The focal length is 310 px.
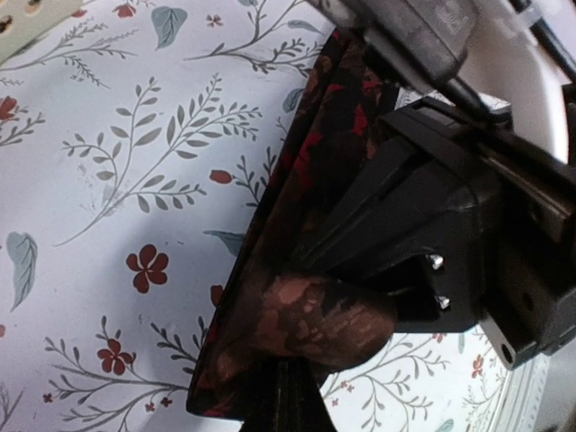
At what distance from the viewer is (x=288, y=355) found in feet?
0.27

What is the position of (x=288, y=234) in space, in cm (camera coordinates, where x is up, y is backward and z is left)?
(-0.8, -13.1, 0.0)

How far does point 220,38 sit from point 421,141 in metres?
0.12

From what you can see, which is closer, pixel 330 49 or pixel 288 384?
pixel 288 384

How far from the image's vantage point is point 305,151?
0.15 meters

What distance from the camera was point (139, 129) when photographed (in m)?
0.12

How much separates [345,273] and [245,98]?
0.10 meters

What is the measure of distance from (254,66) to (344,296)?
126 mm

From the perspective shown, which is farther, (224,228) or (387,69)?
(224,228)

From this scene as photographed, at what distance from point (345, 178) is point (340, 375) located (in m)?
0.10

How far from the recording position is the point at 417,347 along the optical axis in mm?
159

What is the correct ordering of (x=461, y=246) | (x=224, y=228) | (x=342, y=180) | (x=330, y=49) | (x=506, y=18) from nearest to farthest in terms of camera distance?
(x=506, y=18) < (x=461, y=246) < (x=224, y=228) < (x=342, y=180) < (x=330, y=49)

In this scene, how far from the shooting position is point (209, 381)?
0.08 meters

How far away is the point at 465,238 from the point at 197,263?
0.304ft

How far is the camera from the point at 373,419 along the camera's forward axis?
0.443ft

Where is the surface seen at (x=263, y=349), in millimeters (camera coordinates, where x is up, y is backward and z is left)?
(-36, -80, 7)

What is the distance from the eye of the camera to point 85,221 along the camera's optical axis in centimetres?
9.9

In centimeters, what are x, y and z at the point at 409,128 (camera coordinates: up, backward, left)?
(3.1, -10.3, -4.3)

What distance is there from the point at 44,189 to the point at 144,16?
0.10m

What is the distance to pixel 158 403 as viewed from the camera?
0.312ft

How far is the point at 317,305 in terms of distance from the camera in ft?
0.26

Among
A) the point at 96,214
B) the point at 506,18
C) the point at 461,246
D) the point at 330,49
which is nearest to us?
the point at 506,18

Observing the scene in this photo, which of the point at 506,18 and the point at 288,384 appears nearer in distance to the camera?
the point at 506,18
